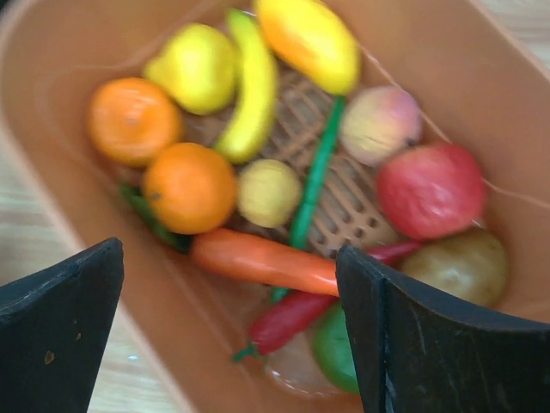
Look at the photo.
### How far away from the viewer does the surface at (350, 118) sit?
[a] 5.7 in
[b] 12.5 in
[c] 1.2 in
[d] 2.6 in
[b] 12.5 in

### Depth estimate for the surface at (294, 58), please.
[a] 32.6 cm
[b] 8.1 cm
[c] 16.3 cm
[a] 32.6 cm

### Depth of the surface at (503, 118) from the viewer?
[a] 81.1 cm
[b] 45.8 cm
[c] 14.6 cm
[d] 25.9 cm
[d] 25.9 cm

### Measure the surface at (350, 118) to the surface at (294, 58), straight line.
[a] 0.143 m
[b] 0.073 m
[b] 0.073 m

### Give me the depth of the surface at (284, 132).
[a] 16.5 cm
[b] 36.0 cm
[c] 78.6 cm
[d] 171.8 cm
[b] 36.0 cm

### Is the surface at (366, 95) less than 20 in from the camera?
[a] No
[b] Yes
[b] Yes

